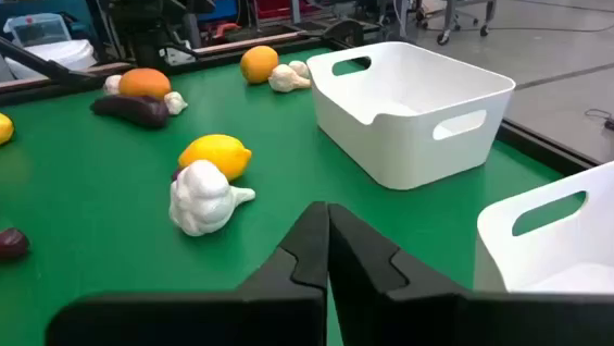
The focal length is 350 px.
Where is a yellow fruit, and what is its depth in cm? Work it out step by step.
Position in the image: (218, 148)
Edges: (187, 147), (247, 162)
Span in the image = √((247 − 187)² + (162 − 147)²) = 62 px
Actual span ≈ 5.9 cm
Distance from the camera = focal length × actual span / span in the image = 350 × 5.9 / 62 = 33.3 cm
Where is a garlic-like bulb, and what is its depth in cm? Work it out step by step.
Position in the image: (205, 200)
Edges: (180, 173), (228, 220)
Span in the image = √((228 − 180)² + (220 − 173)²) = 67 px
Actual span ≈ 5.5 cm
Distance from the camera = focal length × actual span / span in the image = 350 × 5.5 / 67 = 28.7 cm
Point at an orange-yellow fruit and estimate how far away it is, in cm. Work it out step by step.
Position in the image: (259, 59)
Edges: (259, 46), (259, 83)
Span in the image = 83 − 46 = 37 px
Actual span ≈ 6.0 cm
Distance from the camera = focal length × actual span / span in the image = 350 × 6.0 / 37 = 56.8 cm
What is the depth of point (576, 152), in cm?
33.0
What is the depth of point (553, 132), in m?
1.87
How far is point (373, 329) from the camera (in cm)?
6.4
